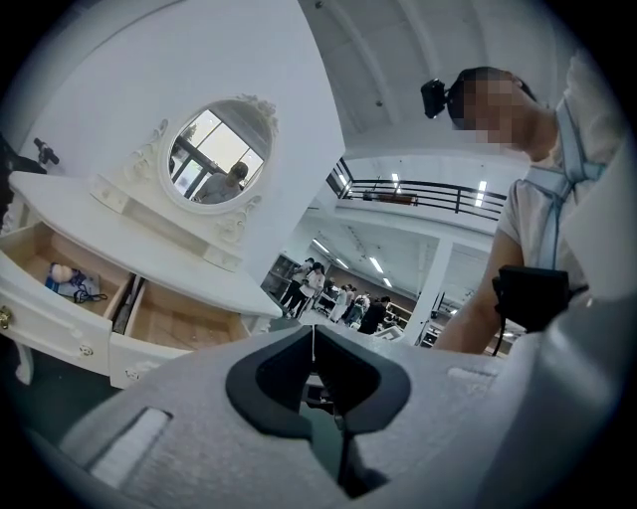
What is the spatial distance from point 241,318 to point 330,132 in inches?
51.71

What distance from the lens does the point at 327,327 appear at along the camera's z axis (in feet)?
0.32

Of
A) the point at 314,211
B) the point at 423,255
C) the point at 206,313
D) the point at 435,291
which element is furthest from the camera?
the point at 314,211

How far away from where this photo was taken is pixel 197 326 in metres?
0.37

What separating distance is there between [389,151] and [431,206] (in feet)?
6.87

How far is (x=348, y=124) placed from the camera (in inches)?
146.53

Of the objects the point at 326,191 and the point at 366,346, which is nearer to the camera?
the point at 366,346

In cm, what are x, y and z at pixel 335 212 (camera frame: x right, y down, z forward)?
(45.7, -91.3, 337.0)

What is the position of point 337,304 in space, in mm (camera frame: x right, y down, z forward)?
(722, 1751, 4771)

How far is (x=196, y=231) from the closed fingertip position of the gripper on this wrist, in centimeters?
67.6

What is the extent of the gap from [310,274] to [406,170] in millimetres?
4335

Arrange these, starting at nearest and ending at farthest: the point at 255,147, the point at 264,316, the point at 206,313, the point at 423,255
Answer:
1. the point at 206,313
2. the point at 264,316
3. the point at 255,147
4. the point at 423,255

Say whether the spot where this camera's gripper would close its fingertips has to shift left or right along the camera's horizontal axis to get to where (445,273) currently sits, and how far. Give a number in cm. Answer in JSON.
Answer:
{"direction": "right", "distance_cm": 184.5}

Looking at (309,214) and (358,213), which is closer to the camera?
(358,213)

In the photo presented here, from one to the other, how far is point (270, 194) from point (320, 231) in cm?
375.5

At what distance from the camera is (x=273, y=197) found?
0.84 meters

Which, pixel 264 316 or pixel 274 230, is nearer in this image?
pixel 264 316

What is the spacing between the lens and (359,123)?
139.58 inches

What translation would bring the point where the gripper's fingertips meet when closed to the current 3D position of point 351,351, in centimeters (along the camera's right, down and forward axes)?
(1.0, -0.2, -4.2)

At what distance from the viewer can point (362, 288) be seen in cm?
489.5

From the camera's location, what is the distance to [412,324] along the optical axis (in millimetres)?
1623

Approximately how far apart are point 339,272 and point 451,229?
3.58m

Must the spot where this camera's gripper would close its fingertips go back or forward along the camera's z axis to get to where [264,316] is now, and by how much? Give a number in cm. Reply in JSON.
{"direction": "forward", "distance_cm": 42.0}

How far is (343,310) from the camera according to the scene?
185.35 inches

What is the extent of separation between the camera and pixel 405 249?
124.95 inches

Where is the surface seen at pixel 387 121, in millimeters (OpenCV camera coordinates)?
(1952, -3556, 3099)

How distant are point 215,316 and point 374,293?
4.97 metres
